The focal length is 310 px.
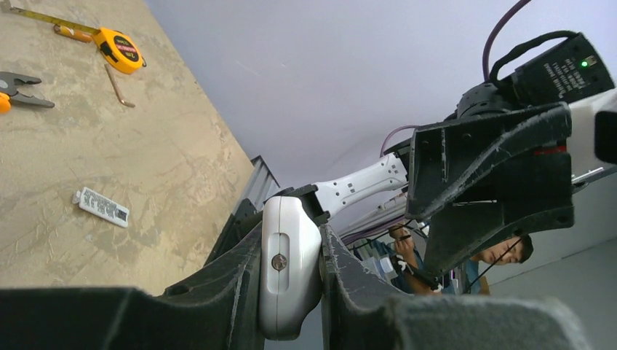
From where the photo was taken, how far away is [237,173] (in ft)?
2.084

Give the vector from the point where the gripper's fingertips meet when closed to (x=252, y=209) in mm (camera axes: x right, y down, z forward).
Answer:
(-111, 38, 466)

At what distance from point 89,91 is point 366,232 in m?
0.663

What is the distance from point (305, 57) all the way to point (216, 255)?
46.0 centimetres

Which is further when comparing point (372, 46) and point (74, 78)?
point (372, 46)

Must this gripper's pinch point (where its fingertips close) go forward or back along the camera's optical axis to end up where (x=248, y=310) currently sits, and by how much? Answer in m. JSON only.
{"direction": "back", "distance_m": 0.062}

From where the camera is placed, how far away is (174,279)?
0.359m

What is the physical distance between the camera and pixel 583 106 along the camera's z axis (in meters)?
0.221

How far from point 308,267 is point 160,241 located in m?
0.321

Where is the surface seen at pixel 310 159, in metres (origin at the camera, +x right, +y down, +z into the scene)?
(-0.008, -0.046, 0.784)

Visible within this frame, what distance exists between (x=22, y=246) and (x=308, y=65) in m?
0.584

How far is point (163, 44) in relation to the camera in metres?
0.598

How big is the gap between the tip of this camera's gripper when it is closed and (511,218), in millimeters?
180

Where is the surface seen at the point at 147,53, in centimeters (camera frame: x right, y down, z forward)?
(-28.3, -21.1, 52.7)

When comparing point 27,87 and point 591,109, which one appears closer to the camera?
point 591,109

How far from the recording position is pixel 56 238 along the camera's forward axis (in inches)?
10.28

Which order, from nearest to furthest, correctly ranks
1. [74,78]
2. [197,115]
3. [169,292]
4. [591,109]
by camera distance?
[169,292]
[591,109]
[74,78]
[197,115]

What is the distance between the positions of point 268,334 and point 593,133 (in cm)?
25.8

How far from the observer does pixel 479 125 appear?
224 millimetres

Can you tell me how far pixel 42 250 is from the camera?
248 mm

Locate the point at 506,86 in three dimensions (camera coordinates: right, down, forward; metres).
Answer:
(0.182, -0.086, 0.292)

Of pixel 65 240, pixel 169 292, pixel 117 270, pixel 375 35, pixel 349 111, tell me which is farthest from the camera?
pixel 349 111

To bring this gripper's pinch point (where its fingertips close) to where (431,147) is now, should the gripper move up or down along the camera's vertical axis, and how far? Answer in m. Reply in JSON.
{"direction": "up", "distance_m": 0.047}

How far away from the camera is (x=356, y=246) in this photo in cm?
87.7

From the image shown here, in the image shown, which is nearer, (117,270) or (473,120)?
(473,120)

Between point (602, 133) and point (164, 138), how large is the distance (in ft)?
1.613

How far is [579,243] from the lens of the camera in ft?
8.323
